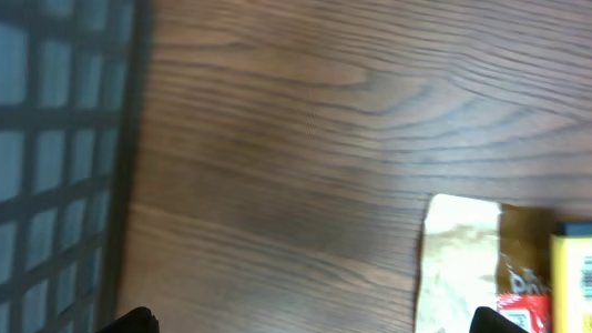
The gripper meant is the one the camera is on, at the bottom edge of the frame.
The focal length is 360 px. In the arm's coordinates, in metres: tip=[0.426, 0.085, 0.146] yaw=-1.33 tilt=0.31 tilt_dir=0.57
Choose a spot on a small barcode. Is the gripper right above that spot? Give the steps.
Small barcode: at (590, 266)
Where the gripper would land: (328, 214)
Offset right in the image ~ 0.143 m
Offset up in the image ~ -0.016 m
Image right, in the arm's axes = (cos(yaw), sin(yaw)) = (cos(-1.33), sin(-1.33)) = (0.238, -0.971)
Image up, in the arm's axes = (-sin(yaw), cos(yaw)) = (0.971, 0.238)
Move = offset right * image right + offset up * image up = 0.143 * (0.238, -0.971) + (-0.016) * (0.971, 0.238) = (0.018, -0.143) m
Goal = tip + move = (0.426, 0.085) + (0.018, -0.143) = (0.444, -0.058) m
Length of the move = sqrt(0.018**2 + (-0.143)**2) = 0.144 m
Lined up (within 0.02 m)? 0.144 >= 0.02, so no
